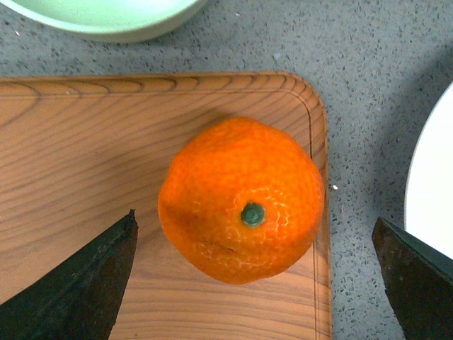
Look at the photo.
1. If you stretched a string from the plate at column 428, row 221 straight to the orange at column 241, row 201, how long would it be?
Approximately 13.2 cm
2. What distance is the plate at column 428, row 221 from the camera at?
Approximately 16.5 cm
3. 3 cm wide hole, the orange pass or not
Nope
